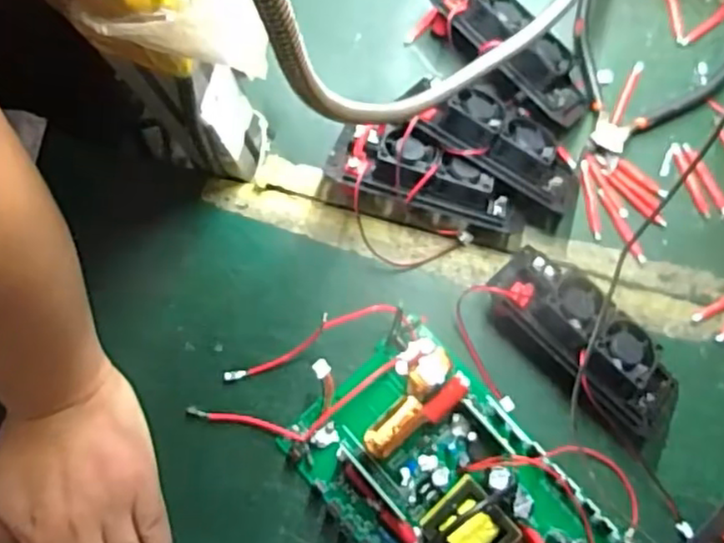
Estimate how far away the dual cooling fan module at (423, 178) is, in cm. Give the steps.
Opposite edges: (325, 167), (523, 221)
True span ≈ 14.7 cm
Span in the image = √((523 - 325)² + (221 - 167)²) = 205 px
Focal length ≈ 670 px
Depth = focal length × true span / span in the image = 670 × 14.7 / 205 = 48.0 cm
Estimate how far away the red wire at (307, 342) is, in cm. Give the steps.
Opposite edges: (223, 379), (399, 307)
True span ≈ 12.9 cm
Span in the image = √((399 - 223)² + (379 - 307)²) = 190 px
Depth = focal length × true span / span in the image = 670 × 12.9 / 190 = 45.5 cm
